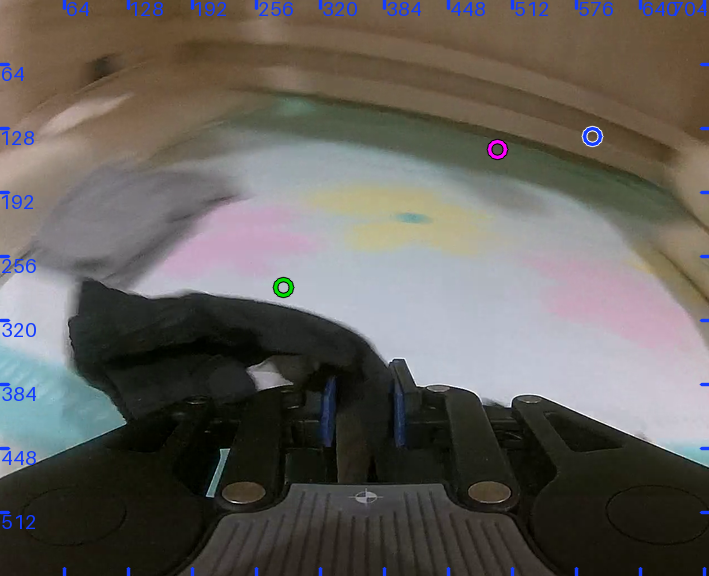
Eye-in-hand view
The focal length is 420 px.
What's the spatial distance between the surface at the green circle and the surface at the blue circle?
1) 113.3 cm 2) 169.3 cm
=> 1)
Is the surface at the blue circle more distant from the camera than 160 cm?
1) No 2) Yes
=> 1)
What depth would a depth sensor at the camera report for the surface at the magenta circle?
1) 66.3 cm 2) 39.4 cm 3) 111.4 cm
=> 3)
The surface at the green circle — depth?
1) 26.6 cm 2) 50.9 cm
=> 2)
